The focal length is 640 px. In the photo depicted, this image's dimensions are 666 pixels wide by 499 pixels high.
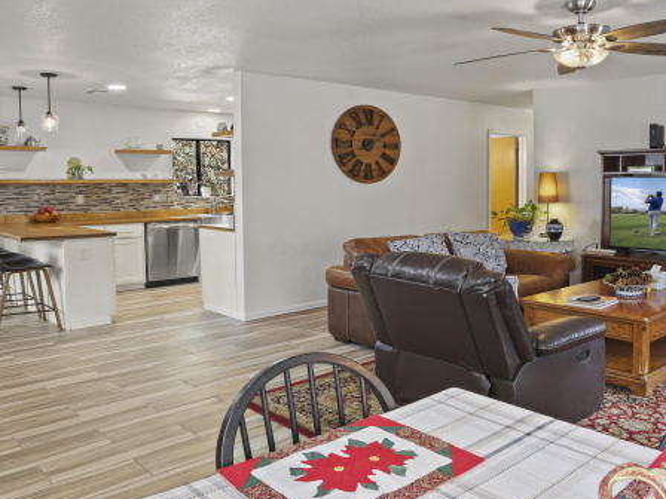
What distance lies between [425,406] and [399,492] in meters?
0.41

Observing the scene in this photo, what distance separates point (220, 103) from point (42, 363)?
4.23 m

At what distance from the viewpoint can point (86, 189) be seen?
8.18 metres

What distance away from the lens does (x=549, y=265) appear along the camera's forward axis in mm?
5529

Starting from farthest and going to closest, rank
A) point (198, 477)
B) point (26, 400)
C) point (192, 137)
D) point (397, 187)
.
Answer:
1. point (192, 137)
2. point (397, 187)
3. point (26, 400)
4. point (198, 477)

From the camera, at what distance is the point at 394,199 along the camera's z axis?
7.06 metres

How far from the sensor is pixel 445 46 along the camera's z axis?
15.0ft

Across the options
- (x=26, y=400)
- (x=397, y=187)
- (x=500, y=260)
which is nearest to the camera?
(x=26, y=400)

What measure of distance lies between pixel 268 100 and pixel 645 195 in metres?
3.51

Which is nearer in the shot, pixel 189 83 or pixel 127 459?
pixel 127 459

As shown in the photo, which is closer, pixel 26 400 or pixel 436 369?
pixel 436 369

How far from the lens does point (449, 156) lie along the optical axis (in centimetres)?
759

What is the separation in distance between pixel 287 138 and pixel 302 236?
953mm

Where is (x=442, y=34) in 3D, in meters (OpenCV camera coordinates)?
(0.74, -1.45, 4.20)

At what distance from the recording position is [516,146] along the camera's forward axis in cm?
882

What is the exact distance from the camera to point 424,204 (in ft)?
24.2

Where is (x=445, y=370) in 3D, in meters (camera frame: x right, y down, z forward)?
(0.56, 0.60, 3.19)

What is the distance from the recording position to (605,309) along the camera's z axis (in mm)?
3851

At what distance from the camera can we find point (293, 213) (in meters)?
6.15

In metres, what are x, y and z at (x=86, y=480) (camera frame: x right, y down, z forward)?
(-1.05, 0.99, 2.93)

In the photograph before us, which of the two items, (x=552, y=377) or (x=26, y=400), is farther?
(x=26, y=400)

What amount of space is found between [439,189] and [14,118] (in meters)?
4.91

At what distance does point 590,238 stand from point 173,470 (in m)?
4.93
